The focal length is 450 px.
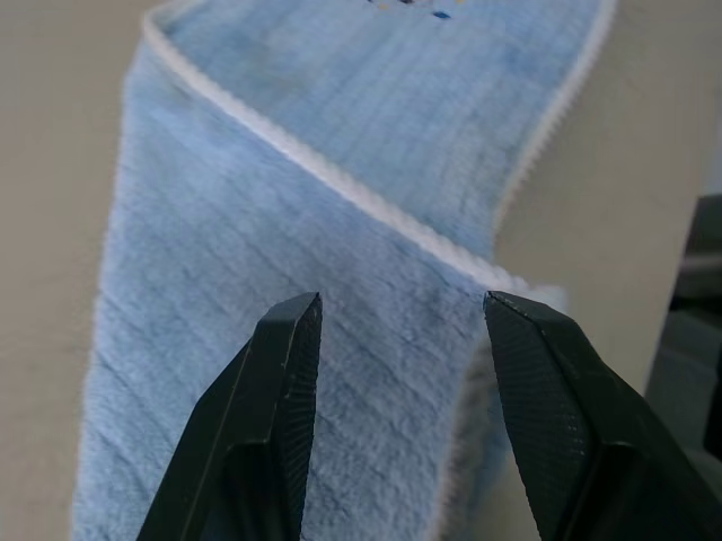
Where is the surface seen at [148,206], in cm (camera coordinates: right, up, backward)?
(-6.9, 2.1, -14.4)

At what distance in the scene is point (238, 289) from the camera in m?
0.128

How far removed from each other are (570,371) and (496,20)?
201mm

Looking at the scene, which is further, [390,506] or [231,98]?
[231,98]

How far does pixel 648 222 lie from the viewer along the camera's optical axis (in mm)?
179

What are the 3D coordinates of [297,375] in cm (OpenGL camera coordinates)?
(-1.0, -1.7, -7.2)

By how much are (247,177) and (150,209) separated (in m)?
0.033

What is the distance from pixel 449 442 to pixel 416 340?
2.6 centimetres

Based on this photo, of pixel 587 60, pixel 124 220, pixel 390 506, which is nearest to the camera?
pixel 390 506

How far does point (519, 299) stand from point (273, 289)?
0.067 m

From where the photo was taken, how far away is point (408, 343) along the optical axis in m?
0.118

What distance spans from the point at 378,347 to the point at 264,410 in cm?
5.8

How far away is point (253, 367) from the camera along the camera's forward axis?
2.73 inches

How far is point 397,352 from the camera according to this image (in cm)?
11.7

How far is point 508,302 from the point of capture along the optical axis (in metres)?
0.091

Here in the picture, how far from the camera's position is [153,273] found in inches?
5.17

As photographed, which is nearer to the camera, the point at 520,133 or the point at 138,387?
the point at 138,387

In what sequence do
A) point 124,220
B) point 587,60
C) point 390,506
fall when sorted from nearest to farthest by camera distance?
point 390,506, point 124,220, point 587,60

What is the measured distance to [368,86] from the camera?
181 mm

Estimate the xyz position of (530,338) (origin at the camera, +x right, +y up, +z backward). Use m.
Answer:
(0.030, -0.012, -0.078)

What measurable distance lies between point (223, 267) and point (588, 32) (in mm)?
214

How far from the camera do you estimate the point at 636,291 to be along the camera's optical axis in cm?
16.3

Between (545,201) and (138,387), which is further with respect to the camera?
(545,201)
